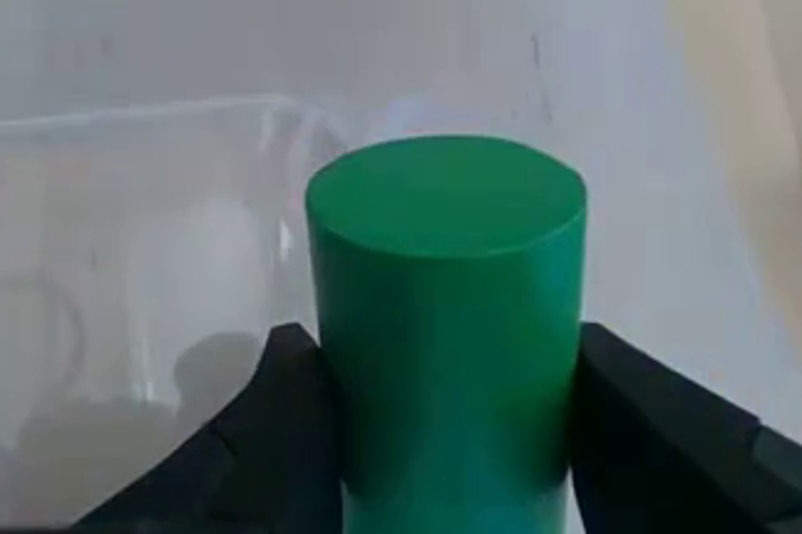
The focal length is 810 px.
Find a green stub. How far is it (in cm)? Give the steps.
Location: (448, 214)
Edges: (346, 397), (567, 397)
Size in the image = 567 − 346 = 221 px
True size ≈ 2.4 cm
Distance = focal length × true size ÷ size in the image = 810 × 2.4 ÷ 221 = 8.8 cm
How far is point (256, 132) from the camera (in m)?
0.17
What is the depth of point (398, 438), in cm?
8.7
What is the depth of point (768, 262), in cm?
20.2
